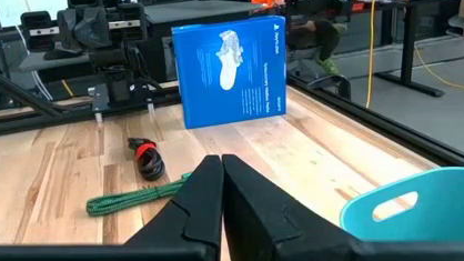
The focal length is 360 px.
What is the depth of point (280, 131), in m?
0.577
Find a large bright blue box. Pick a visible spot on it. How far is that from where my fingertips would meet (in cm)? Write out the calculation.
Where the fingertips would meet: at (224, 167), depth ≈ 10.9 cm
Large bright blue box: at (231, 54), depth ≈ 59.5 cm
Forward = object depth - fingertip depth = 59.5 - 10.9 = 48.6 cm
Right of the fingertips ≈ 5.9 cm
Down from the fingertips ≈ -10.3 cm
Distance = √(forward² + right² + down²) = √(48.6² + 5.9² + (-10.3)²) = 50.0 cm
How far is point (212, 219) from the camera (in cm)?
6.6
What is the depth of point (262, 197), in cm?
7.5
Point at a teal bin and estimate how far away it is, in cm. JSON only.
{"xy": [457, 213], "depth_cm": 24.5}
